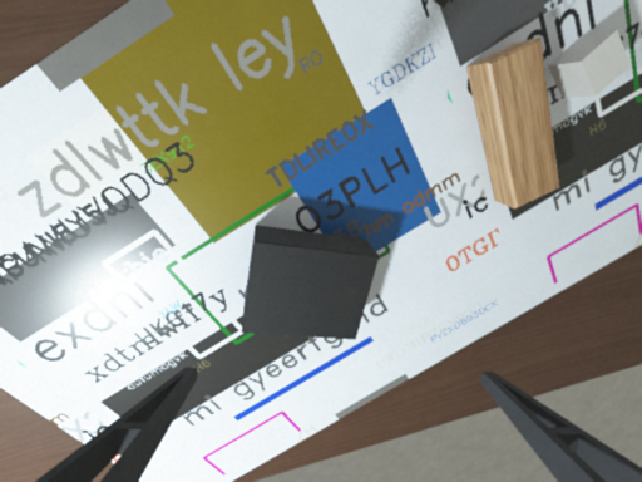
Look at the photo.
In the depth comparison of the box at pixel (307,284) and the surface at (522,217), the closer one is the box at pixel (307,284).
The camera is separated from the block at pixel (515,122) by 19.7 centimeters.
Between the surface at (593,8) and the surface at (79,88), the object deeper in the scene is the surface at (593,8).
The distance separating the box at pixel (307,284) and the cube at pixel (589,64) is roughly 20.4 centimeters.
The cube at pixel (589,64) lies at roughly 19.0 centimeters from the camera.
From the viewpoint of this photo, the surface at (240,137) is 19.5 centimeters away.
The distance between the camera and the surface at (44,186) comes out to 18.8 centimeters.
